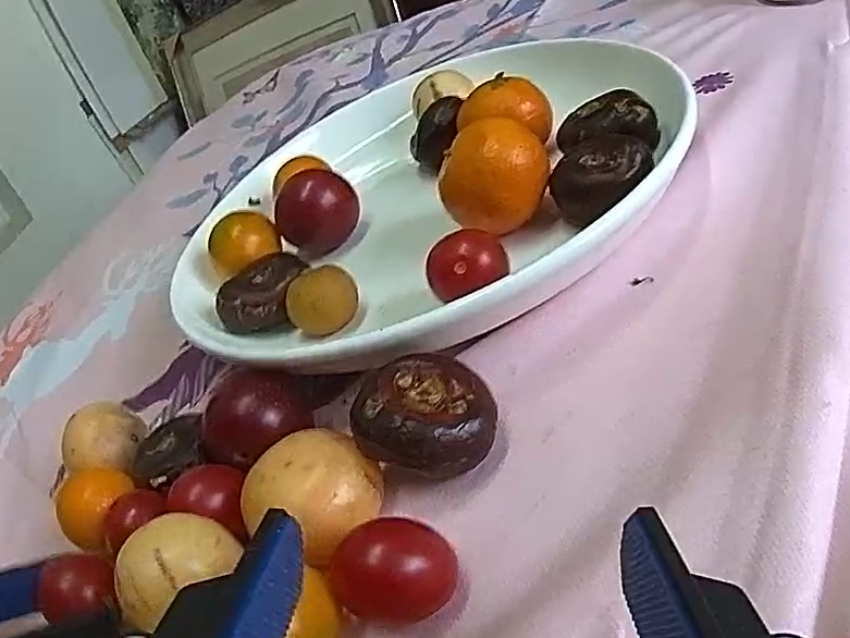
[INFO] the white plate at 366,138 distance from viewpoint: 40 cm
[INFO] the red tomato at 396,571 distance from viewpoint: 16 cm
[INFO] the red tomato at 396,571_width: 3 cm
